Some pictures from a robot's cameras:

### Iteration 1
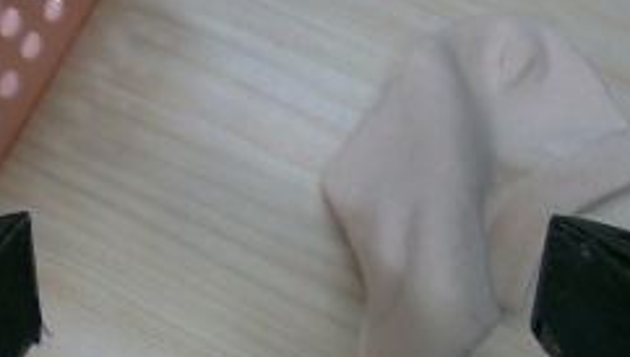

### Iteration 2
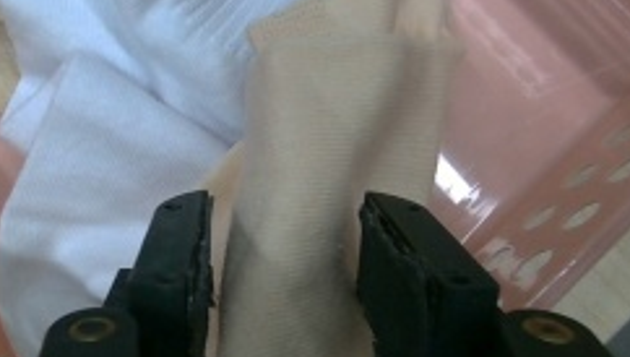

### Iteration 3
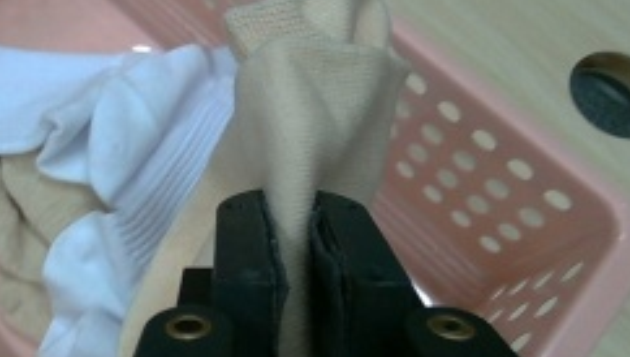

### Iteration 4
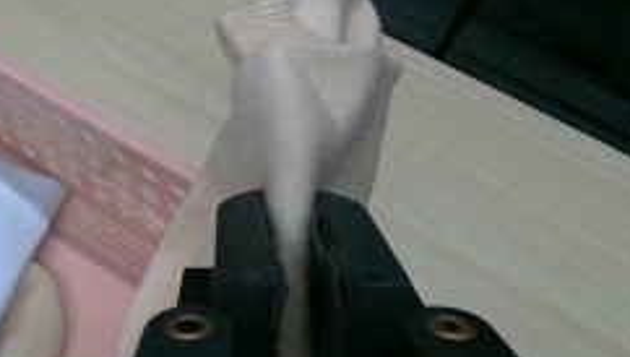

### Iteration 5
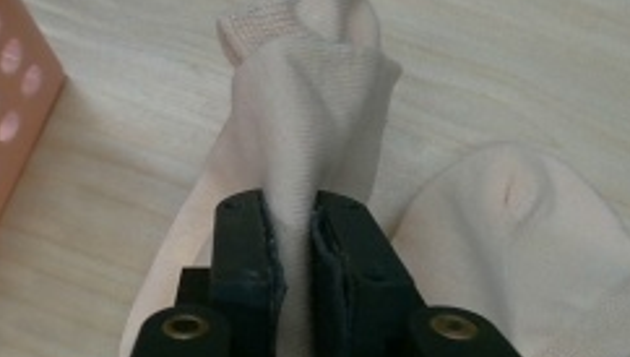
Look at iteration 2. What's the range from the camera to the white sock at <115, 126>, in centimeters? 12.4 cm
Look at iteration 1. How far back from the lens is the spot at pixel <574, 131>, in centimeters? 20.0 cm
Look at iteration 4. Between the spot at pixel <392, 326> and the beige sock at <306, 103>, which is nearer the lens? the spot at pixel <392, 326>
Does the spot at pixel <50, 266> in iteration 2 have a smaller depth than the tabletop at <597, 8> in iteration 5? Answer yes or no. yes
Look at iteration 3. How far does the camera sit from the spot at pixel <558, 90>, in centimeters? 30.2 cm
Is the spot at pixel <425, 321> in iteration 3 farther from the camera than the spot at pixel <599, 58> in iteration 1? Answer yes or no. no
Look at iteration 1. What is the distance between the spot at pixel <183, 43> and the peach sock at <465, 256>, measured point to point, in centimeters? 12.4 cm
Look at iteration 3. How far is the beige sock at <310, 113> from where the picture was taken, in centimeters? 10.5 cm
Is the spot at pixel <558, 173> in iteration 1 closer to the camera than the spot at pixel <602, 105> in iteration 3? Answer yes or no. yes
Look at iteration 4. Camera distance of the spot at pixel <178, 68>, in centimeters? 34.3 cm
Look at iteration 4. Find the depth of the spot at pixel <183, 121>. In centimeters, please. 32.5 cm
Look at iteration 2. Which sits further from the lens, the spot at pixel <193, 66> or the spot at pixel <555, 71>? the spot at pixel <555, 71>
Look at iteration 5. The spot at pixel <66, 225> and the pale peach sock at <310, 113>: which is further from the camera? the spot at pixel <66, 225>
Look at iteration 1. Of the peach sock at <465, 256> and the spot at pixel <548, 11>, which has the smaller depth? the peach sock at <465, 256>
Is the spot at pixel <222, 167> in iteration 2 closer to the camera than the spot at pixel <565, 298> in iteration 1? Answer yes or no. no
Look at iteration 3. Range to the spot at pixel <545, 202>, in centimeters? 20.1 cm
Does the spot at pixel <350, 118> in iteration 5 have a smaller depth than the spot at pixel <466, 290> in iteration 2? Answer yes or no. no
